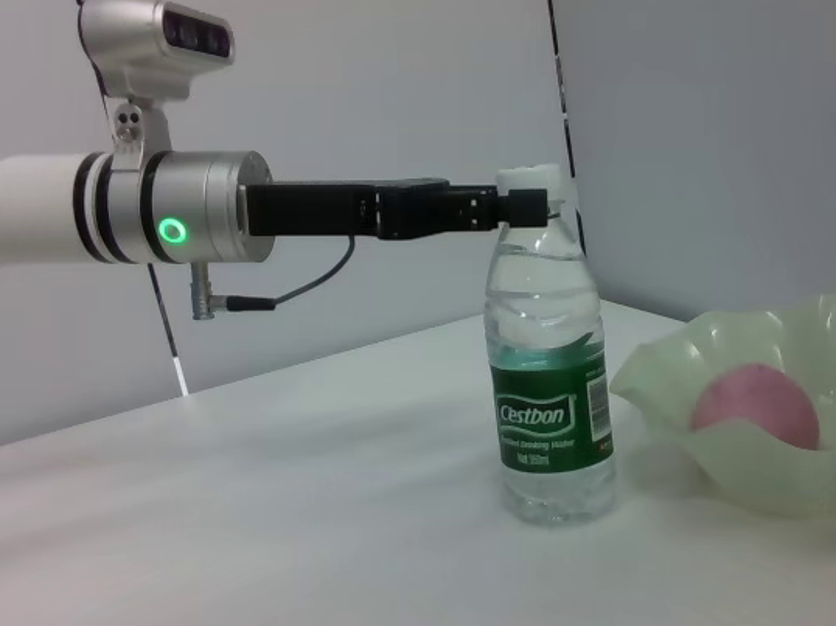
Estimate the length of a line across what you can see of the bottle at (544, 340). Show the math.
Actual size ≈ 17.7 cm
Edge pixels: (526, 168), (565, 522)
Apparent size = √((565 - 526)² + (522 - 168)²) = 356 px
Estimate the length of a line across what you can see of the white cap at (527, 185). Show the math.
Actual size ≈ 3.0 cm
Edge pixels: (498, 189), (561, 182)
Apparent size = √((561 - 498)² + (189 - 182)²) = 63 px
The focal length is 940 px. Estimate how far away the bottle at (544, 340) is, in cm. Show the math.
Depth = focal length · actual size / apparent size = 940 · 17.7 / 356 = 46.7 cm
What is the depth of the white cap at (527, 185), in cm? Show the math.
Depth = focal length · actual size / apparent size = 940 · 3.0 / 63 = 44.8 cm
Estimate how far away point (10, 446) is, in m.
0.751
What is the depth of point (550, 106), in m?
0.901
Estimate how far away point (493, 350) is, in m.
0.466
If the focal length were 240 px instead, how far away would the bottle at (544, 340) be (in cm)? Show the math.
Depth = focal length · actual size / apparent size = 240 · 17.7 / 356 = 11.9 cm
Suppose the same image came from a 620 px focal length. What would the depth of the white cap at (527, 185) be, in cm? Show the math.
Depth = focal length · actual size / apparent size = 620 · 3.0 / 63 = 29.5 cm
